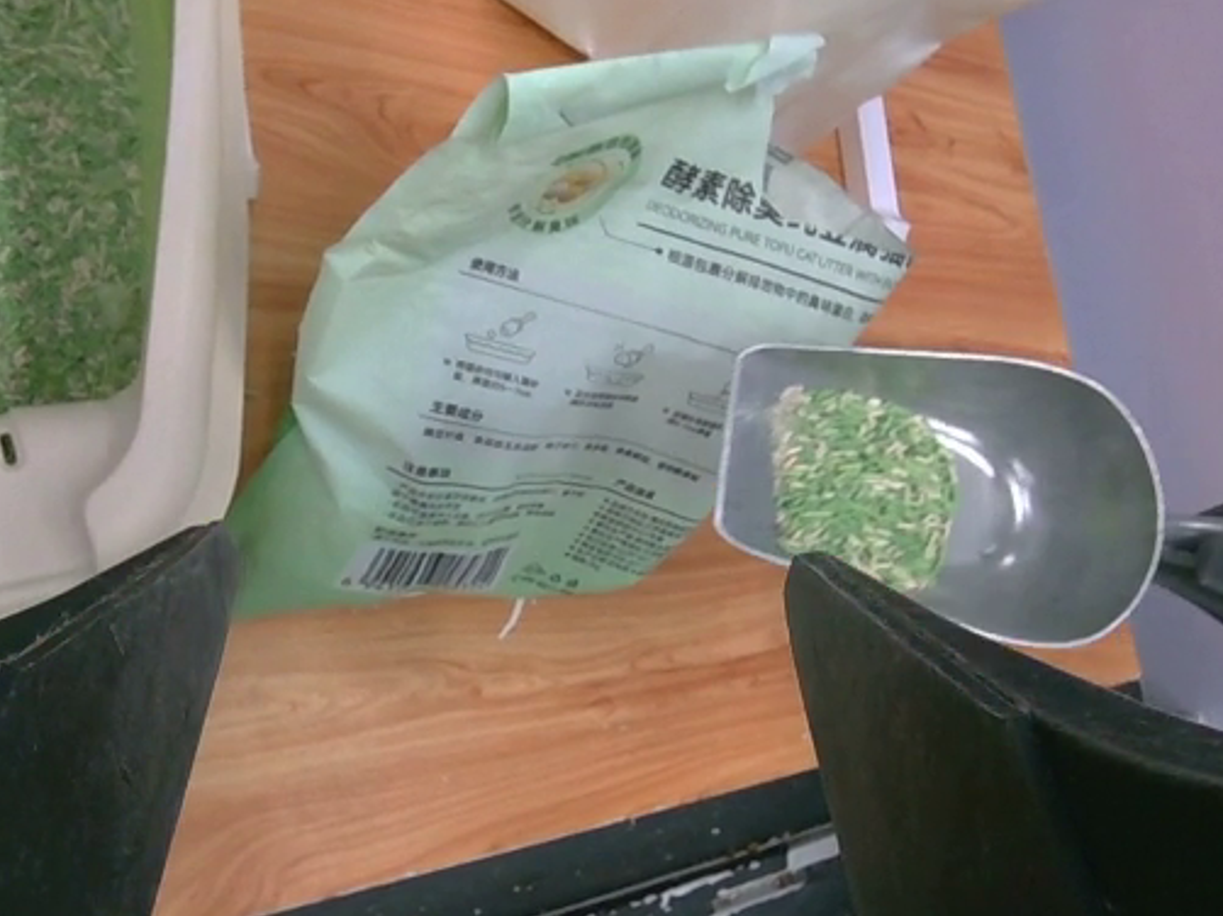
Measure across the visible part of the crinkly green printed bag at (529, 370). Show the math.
Real size ~ 25.5 cm
Opposite edges: (298, 607), (769, 127)
Apparent size = sqrt((769 - 298)**2 + (607 - 127)**2) = 672 px
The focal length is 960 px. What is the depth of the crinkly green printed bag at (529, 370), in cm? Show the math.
Distance from the camera = focal length * real size / apparent size = 960 * 25.5 / 672 = 36.4 cm
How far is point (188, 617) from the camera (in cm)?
13.2
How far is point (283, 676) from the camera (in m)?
0.405
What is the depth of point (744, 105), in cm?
31.8
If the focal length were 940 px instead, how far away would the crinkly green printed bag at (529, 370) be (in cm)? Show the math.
Distance from the camera = focal length * real size / apparent size = 940 * 25.5 / 672 = 35.7 cm
